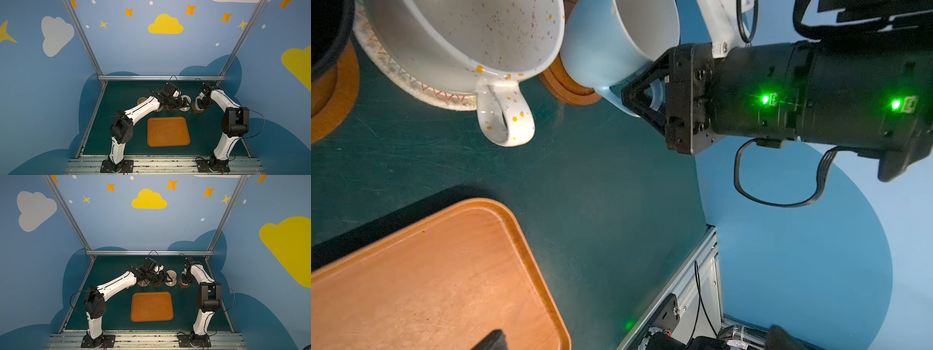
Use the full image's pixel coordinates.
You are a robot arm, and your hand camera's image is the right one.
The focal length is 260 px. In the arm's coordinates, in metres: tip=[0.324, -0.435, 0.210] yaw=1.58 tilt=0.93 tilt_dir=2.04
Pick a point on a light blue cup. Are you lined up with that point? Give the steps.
Light blue cup: at (611, 29)
Going straight down, the gripper lands at: (458, 239)
Gap right in the picture ≈ 0.084 m
Gap up in the picture ≈ 0.156 m
Picture right, in the arm's axes = (cos(yaw), sin(yaw)) = (cos(1.58), sin(1.58)) = (-0.009, 1.000)
Picture up, in the arm's axes = (-sin(yaw), cos(yaw)) = (-1.000, -0.009)
Move = gap right × picture right + gap up × picture up = 0.084 × (-0.009, 1.000) + 0.156 × (-1.000, -0.009) = (-0.157, 0.083) m
Target = tip + move = (0.324, -0.435) + (-0.157, 0.083) = (0.167, -0.352) m
Distance to move = √((-0.157)² + 0.083²) = 0.178 m
Lined up (within 0.02 m)? 0.178 ≥ 0.02, so no
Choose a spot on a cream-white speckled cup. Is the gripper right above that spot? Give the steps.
Cream-white speckled cup: at (461, 14)
Going straight down, the gripper lands at: (458, 239)
Gap right in the picture ≈ 0.011 m
Gap up in the picture ≈ 0.168 m
Picture right, in the arm's axes = (cos(yaw), sin(yaw)) = (cos(1.58), sin(1.58)) = (-0.009, 1.000)
Picture up, in the arm's axes = (-sin(yaw), cos(yaw)) = (-1.000, -0.009)
Move = gap right × picture right + gap up × picture up = 0.011 × (-0.009, 1.000) + 0.168 × (-1.000, -0.009) = (-0.168, 0.009) m
Target = tip + move = (0.324, -0.435) + (-0.168, 0.009) = (0.156, -0.426) m
Distance to move = √((-0.168)² + 0.009²) = 0.168 m
Lined up (within 0.02 m)? 0.168 ≥ 0.02, so no
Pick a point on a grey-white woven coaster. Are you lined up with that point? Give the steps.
Grey-white woven coaster: at (406, 77)
Going straight down, the gripper lands at: (458, 239)
Gap right in the picture ≈ -0.025 m
Gap up in the picture ≈ 0.116 m
Picture right, in the arm's axes = (cos(yaw), sin(yaw)) = (cos(1.58), sin(1.58)) = (-0.009, 1.000)
Picture up, in the arm's axes = (-sin(yaw), cos(yaw)) = (-1.000, -0.009)
Move = gap right × picture right + gap up × picture up = -0.025 × (-0.009, 1.000) + 0.116 × (-1.000, -0.009) = (-0.116, -0.026) m
Target = tip + move = (0.324, -0.435) + (-0.116, -0.026) = (0.208, -0.461) m
Distance to move = √((-0.116)² + (-0.026)²) = 0.119 m
Lined up (within 0.02 m)? 0.119 ≥ 0.02, so no
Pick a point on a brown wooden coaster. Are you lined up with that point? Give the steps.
Brown wooden coaster: at (569, 91)
Going straight down, the gripper lands at: (458, 239)
Gap right in the picture ≈ 0.111 m
Gap up in the picture ≈ 0.132 m
Picture right, in the arm's axes = (cos(yaw), sin(yaw)) = (cos(1.58), sin(1.58)) = (-0.009, 1.000)
Picture up, in the arm's axes = (-sin(yaw), cos(yaw)) = (-1.000, -0.009)
Move = gap right × picture right + gap up × picture up = 0.111 × (-0.009, 1.000) + 0.132 × (-1.000, -0.009) = (-0.133, 0.110) m
Target = tip + move = (0.324, -0.435) + (-0.133, 0.110) = (0.191, -0.325) m
Distance to move = √((-0.133)² + 0.110²) = 0.173 m
Lined up (within 0.02 m)? 0.173 ≥ 0.02, so no
